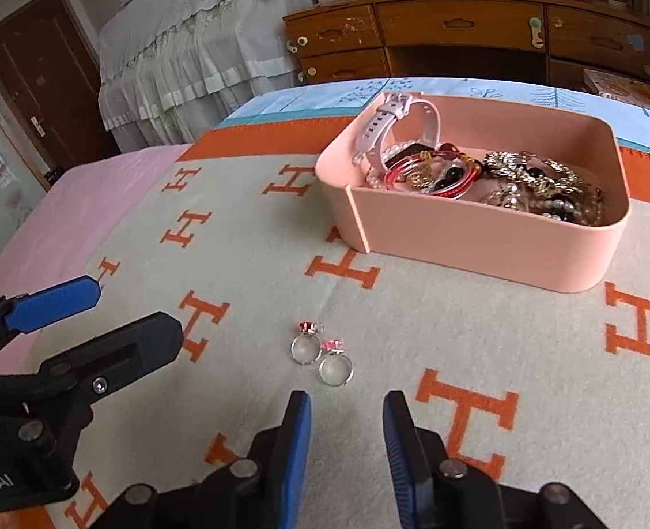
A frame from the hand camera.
Let me know the depth of the white watch at pixel (386, 122). Measure in cm. Digits only. -> 21.3
How far away does the pink tray at pixel (488, 241) sit from the point where this was shot in cm? Digits only. -> 15.6
Give the 3D distance separating pixel (616, 194) and the pink tray at pixel (488, 241). Measure in cm. Digits only. -> 8.6
Estimate depth: pixel (310, 55). Measure in cm. Digits only. -> 109.7
Depth to pixel (450, 228), please. Measure in cm. Digits only. -> 16.4
what's the real distance pixel (310, 55) to the white watch at pixel (386, 122)
Measure in cm. Digits only. -> 110.3
